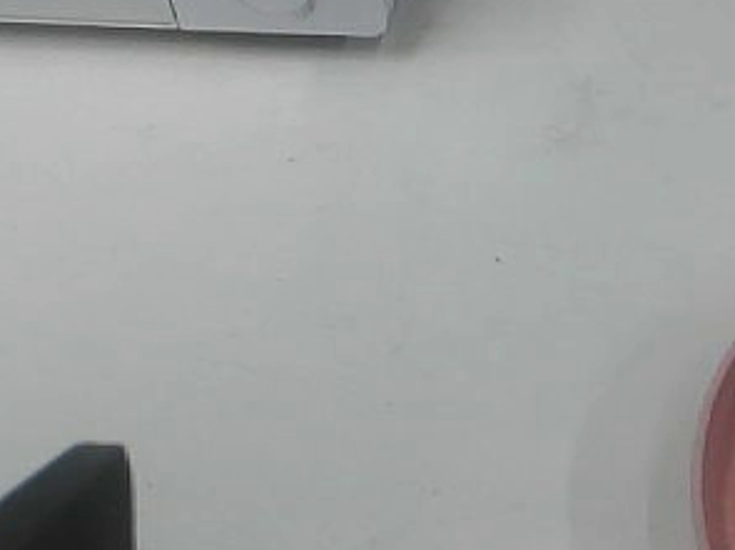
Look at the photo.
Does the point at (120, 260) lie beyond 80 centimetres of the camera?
No
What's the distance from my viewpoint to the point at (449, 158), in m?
It's 0.494 metres away.
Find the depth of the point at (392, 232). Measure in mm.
The point at (392, 232) sits about 473 millimetres away.
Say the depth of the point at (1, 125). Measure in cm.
54.0 centimetres, roughly.
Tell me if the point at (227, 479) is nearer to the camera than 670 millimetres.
Yes
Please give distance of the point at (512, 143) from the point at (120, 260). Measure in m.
Looks like 0.158 metres.
